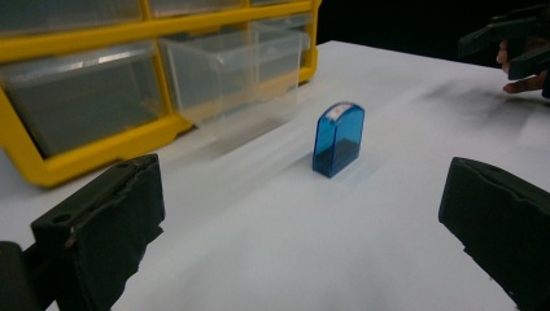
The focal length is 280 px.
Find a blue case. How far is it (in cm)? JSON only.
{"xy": [337, 139], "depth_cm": 24.1}
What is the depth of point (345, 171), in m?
0.267
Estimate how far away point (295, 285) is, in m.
0.173
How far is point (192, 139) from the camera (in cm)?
31.6
